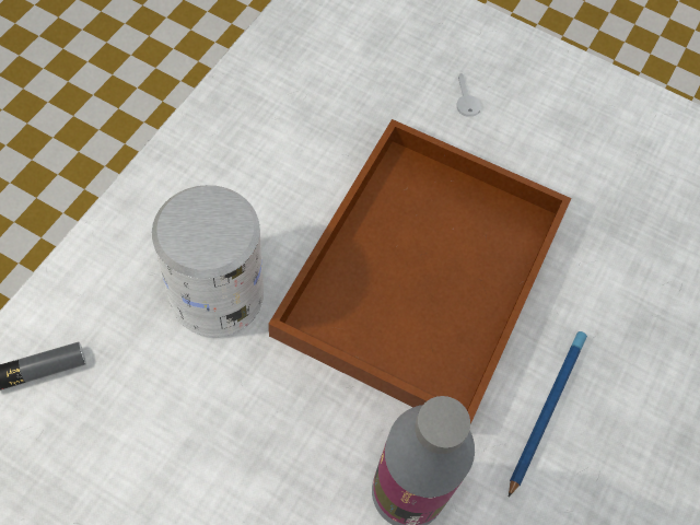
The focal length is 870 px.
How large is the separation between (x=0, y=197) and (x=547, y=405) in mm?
1190

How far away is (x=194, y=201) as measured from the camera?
0.61m

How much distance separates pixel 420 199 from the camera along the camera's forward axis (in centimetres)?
75.1

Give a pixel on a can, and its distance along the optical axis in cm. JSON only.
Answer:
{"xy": [210, 259], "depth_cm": 59.1}

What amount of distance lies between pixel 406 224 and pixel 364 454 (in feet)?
0.66

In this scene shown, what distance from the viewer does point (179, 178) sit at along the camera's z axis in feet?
2.46

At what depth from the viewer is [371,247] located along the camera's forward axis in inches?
28.58

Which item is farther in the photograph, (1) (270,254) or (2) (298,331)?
(1) (270,254)

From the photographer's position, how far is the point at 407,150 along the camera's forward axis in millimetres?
774

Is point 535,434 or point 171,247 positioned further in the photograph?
point 535,434

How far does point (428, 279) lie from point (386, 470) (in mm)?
208

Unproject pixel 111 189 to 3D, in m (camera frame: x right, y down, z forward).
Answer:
(-0.202, -0.061, 0.740)

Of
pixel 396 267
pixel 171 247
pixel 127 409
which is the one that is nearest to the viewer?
pixel 171 247

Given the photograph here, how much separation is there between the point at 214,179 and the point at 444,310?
226mm

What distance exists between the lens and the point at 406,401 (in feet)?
2.18

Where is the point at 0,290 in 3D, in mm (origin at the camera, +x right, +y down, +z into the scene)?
(-582, 46, 1465)

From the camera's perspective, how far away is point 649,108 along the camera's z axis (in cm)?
81.8

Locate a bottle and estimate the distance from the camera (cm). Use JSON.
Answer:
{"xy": [423, 462], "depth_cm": 50.7}

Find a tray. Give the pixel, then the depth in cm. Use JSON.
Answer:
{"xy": [421, 270], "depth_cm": 71.9}

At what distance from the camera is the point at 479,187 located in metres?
0.76

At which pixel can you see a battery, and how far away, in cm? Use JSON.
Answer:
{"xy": [37, 365], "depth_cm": 64.6}
